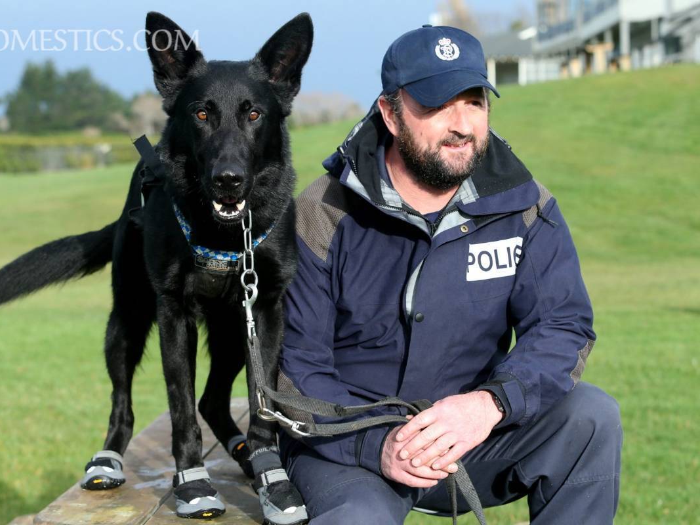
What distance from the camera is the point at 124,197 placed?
23.1 meters

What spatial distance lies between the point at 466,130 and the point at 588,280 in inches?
430

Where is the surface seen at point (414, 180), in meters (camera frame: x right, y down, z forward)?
(0.19, -0.24, 2.67)

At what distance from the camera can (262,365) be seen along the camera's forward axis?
2.48 meters

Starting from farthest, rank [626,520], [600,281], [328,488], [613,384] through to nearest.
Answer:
[600,281]
[613,384]
[626,520]
[328,488]

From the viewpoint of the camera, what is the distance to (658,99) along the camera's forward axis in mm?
26811

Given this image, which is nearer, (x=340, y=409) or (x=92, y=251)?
(x=340, y=409)

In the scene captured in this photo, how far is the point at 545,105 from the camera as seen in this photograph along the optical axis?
27.9 m

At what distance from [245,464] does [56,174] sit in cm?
3268

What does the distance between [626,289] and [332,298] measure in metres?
9.85

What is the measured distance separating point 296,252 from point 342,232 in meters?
0.15

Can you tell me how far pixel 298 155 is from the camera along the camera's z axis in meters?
25.5

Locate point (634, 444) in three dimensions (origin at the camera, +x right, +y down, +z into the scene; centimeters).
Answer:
(154, 98, 494)

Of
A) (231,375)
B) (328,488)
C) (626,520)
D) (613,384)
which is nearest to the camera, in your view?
(328,488)

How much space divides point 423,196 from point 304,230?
36 cm

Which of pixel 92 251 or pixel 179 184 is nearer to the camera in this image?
pixel 179 184

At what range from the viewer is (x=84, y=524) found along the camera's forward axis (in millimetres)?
2338

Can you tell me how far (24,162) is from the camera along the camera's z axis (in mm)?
42951

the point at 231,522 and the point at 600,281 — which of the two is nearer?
the point at 231,522

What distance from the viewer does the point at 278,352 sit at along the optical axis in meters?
2.57

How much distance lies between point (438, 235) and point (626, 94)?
27160 millimetres

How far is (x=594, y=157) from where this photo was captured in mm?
22989

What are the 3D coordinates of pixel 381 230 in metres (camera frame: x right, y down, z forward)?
(0.09, -0.09, 2.59)
